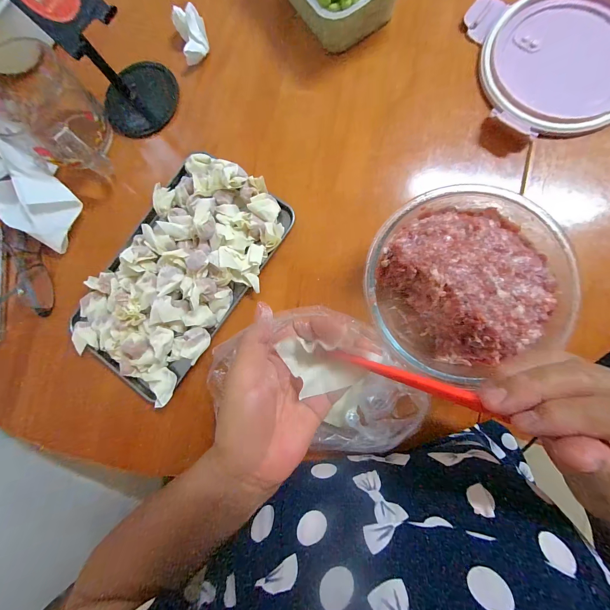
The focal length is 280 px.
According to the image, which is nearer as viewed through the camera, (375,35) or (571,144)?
(571,144)

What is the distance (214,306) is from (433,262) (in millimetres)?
220

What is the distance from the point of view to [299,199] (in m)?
0.319

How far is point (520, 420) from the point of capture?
0.151 metres

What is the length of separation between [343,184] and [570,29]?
11.34 inches

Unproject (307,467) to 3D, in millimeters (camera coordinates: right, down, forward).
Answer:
(2, 143, 250)

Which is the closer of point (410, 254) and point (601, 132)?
point (410, 254)

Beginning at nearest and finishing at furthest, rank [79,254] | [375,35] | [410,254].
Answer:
[410,254] < [375,35] < [79,254]

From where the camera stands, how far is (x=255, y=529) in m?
0.215

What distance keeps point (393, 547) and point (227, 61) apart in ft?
1.716

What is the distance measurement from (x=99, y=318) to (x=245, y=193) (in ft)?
0.710

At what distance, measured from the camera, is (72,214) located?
1.123 feet

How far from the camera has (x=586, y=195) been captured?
285 mm

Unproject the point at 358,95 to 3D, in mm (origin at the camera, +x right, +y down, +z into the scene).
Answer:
(61, -241, 326)

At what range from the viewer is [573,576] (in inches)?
6.87

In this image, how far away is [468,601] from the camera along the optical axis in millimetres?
171

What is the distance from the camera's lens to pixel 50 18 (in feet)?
0.822

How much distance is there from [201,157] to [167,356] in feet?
0.752

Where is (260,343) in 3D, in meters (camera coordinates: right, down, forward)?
(-0.031, 0.027, 0.197)

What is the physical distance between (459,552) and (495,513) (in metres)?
0.037

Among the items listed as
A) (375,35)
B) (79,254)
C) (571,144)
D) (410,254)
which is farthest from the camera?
(79,254)

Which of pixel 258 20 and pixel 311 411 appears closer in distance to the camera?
pixel 311 411

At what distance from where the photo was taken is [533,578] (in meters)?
0.173
